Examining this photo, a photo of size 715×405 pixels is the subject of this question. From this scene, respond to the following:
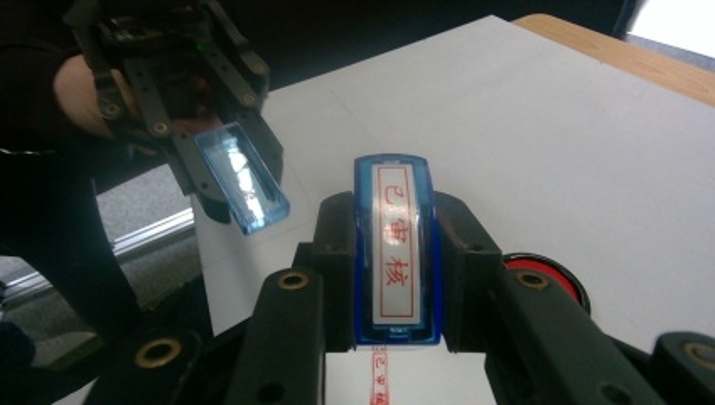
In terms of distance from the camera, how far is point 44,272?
15.99 inches

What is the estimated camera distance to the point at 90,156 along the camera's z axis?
10.63 inches

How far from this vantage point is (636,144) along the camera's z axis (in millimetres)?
337

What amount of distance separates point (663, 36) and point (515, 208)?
184.8 centimetres

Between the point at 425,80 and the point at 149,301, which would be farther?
the point at 149,301

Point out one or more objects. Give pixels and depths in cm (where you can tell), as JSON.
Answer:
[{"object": "blue rectangular plastic stamp", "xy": [393, 253]}, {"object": "white paper sheet", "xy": [422, 383], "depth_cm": 22.2}]

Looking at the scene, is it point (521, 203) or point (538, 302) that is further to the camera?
point (521, 203)

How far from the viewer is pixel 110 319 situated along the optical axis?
0.462 metres

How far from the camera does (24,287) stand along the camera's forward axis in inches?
48.13

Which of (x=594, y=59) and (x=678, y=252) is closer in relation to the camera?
(x=678, y=252)

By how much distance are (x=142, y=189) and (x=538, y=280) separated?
1703 mm

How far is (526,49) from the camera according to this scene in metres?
0.479

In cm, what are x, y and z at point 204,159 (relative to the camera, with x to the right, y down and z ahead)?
(-6.8, -1.9, 16.3)

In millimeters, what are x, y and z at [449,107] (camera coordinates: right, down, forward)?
(105, -108, 416)

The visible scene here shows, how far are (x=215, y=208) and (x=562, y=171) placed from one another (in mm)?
299

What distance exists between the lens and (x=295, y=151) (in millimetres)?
402

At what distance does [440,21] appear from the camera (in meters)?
0.845

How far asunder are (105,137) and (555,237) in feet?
1.107
